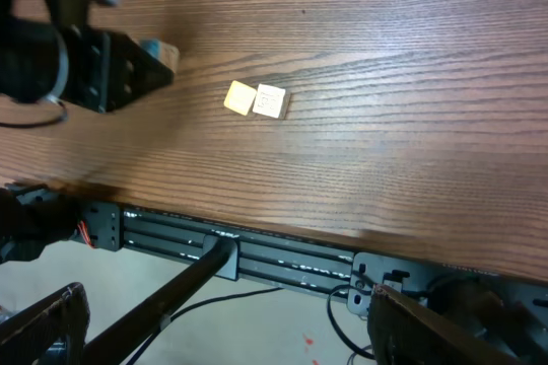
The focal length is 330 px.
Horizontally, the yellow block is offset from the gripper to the right.
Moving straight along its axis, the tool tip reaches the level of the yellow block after 0.293 m.
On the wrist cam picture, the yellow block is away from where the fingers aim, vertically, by 0.008 m up.
